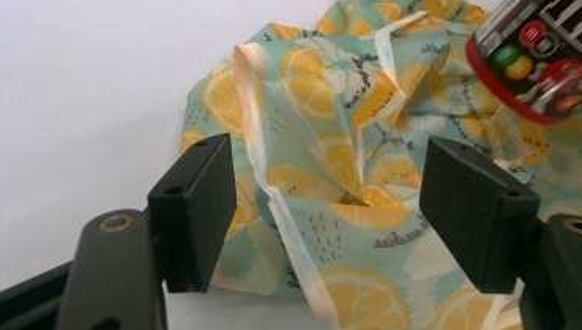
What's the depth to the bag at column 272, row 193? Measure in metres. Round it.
Seen from the camera, the bag at column 272, row 193 lies at a depth of 0.12 metres.
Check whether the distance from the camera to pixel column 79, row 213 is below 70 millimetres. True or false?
false
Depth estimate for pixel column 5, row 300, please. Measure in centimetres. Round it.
The distance between the lens and pixel column 5, row 300 is 6 centimetres.
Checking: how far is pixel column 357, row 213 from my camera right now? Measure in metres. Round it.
From the lens, pixel column 357, row 213 is about 0.13 metres away.
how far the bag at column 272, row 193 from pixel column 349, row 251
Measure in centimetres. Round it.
The actual distance between the bag at column 272, row 193 and pixel column 349, row 251 is close to 3 centimetres.
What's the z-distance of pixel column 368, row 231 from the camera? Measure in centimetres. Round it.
From where the picture was taken, pixel column 368, row 231 is about 13 centimetres away.
